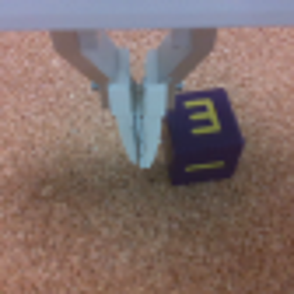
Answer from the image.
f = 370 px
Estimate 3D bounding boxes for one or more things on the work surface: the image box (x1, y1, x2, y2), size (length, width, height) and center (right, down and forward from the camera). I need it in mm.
- purple cube: [168, 88, 245, 186], [35, 35, 37], [26, -4, 194] mm

